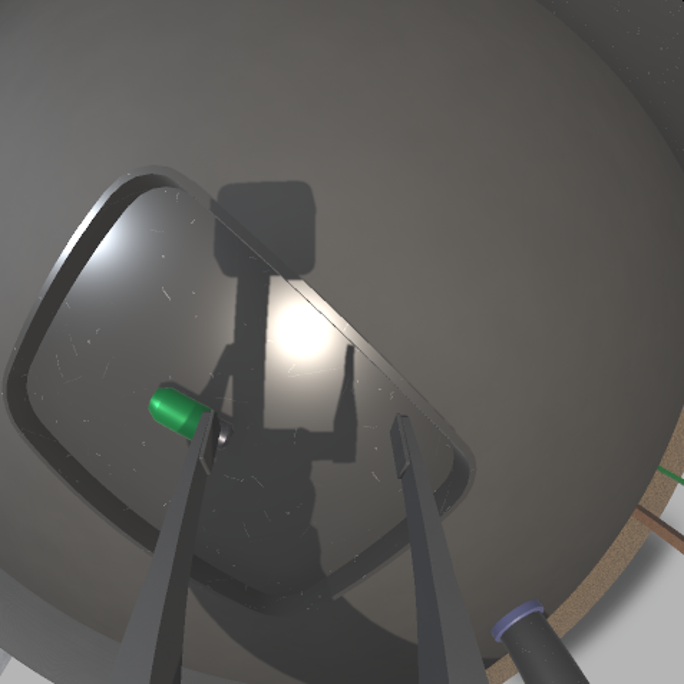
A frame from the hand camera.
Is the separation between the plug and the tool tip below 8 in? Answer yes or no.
yes

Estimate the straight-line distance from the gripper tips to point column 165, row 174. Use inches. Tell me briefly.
6.1 in, roughly.

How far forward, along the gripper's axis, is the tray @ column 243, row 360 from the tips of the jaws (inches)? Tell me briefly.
I'd say 3.1 in.

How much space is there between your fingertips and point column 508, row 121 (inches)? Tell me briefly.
I'd put it at 11.0 in.

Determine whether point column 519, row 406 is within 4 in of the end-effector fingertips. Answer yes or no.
no

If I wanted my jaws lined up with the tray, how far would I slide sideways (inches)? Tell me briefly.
It's 1.6 in left.

